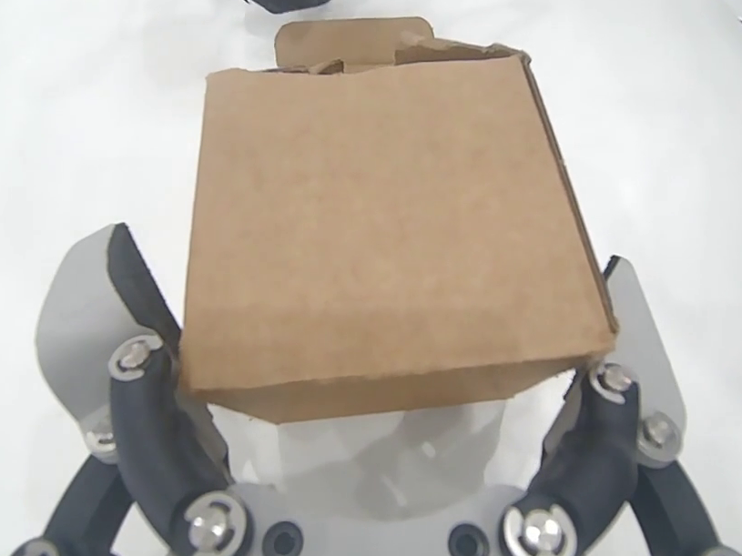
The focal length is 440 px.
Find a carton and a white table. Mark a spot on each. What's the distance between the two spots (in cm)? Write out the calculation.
Carton: pixel (376, 207), depth ≈ 9.1 cm
White table: pixel (5, 134), depth ≈ 20.5 cm
Gap in the image plane ≈ 18.8 cm
Depth gap = 20.5 − 9.1 = 11.4 cm
Distance = √(gap in the image plane² + depth gap²) = √(18.8² + 11.4²) = 22.0 cm
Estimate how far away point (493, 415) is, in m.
0.147
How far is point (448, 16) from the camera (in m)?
0.241
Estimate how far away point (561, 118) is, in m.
0.207
